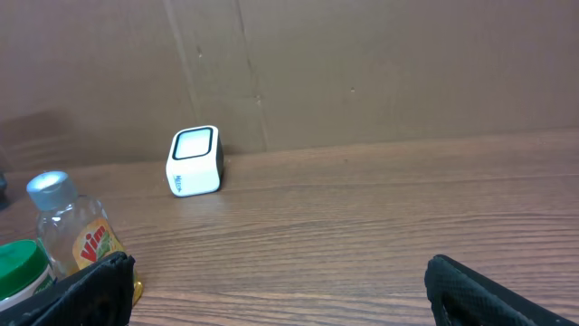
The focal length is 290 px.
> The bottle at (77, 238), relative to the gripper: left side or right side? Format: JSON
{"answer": "left"}
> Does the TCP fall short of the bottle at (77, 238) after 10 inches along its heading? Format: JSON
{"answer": false}
